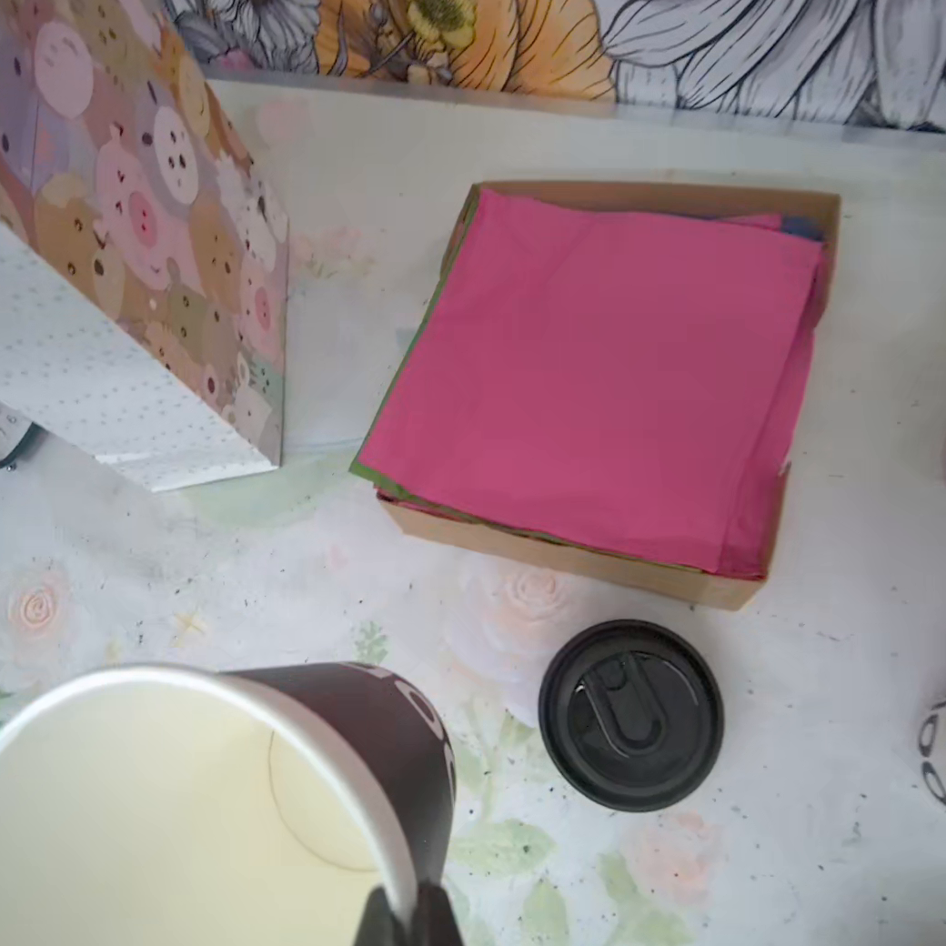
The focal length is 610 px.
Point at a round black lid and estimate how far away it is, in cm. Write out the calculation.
Pixel: (628, 691)
Edges: (539, 716), (721, 716)
Span in pixels = 721 - 539 = 182 px
Physical span ≈ 8.8 cm
Depth = focal length * physical span / span in pixels = 610 * 8.8 / 182 = 29.5 cm
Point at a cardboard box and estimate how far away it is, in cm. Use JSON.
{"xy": [682, 199], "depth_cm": 35.8}
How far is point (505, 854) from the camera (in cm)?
34.7
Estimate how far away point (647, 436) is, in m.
0.340
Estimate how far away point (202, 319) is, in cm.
36.7
